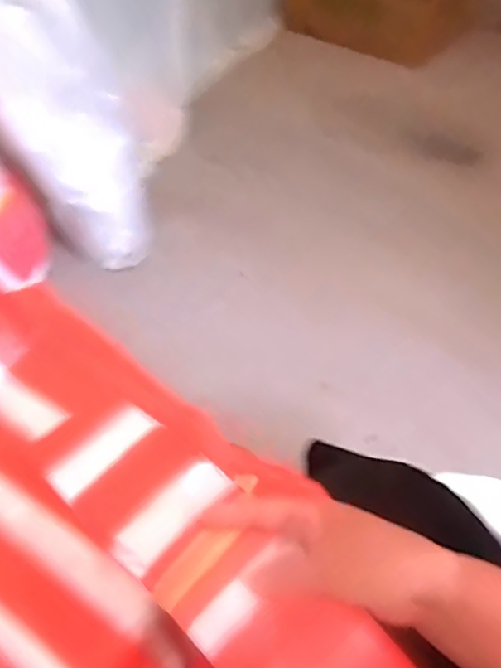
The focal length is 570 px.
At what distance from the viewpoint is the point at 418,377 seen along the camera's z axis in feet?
4.409

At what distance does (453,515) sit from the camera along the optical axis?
57.7 centimetres

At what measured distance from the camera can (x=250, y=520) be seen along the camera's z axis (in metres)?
0.379

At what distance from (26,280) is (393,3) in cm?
164.3

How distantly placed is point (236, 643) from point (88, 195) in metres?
1.073

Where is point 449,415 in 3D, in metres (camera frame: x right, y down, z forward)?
(0.426, 0.184, 1.270)

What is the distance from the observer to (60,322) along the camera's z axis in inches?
23.25

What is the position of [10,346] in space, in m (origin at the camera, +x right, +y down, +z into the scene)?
(-0.232, 0.013, 0.541)

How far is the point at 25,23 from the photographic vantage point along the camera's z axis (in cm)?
109.4

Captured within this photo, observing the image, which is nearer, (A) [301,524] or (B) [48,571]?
(A) [301,524]

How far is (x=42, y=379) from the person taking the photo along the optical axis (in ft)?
1.742

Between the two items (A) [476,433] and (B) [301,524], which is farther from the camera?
(A) [476,433]

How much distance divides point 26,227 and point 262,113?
2.748 feet

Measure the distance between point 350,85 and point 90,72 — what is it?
946 mm

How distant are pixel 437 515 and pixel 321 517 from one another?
0.257 m

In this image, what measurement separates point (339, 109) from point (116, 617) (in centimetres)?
170.6

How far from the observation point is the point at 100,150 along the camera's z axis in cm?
123.0

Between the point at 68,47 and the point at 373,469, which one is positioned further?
the point at 68,47

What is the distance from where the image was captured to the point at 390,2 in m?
2.138

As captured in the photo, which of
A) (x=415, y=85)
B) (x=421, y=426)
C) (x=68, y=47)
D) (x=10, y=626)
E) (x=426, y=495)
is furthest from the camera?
(x=415, y=85)

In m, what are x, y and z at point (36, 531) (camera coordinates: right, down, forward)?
(-0.177, 0.164, 0.443)

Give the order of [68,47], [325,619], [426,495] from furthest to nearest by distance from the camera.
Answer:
[68,47]
[426,495]
[325,619]

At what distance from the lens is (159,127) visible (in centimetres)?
158.2
